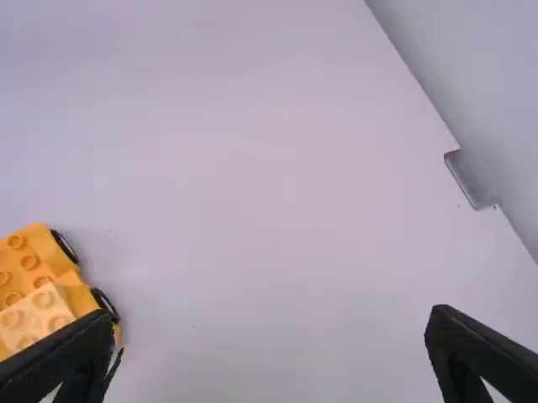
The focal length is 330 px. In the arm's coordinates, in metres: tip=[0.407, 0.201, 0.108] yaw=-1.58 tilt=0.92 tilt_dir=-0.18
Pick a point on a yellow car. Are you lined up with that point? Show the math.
Yellow car: at (38, 272)
Spot straight below the gripper: (226, 346)
Gap right in the image ≈ -0.119 m
Gap up in the image ≈ 0.041 m
Image right, in the arm's axes = (cos(yaw), sin(yaw)) = (cos(-1.58), sin(-1.58)) = (-0.009, -1.000)
Image up, in the arm's axes = (-sin(yaw), cos(yaw)) = (1.000, -0.009)
Move = gap right * image right + gap up * image up = -0.119 * (-0.009, -1.000) + 0.041 * (1.000, -0.009) = (0.042, 0.119) m
Target = tip + move = (0.407, 0.201) + (0.042, 0.119) = (0.449, 0.320) m
Length of the move = sqrt(0.042^2 + 0.119^2) = 0.126 m
Lined up (within 0.02 m)? 0.126 >= 0.02, so no
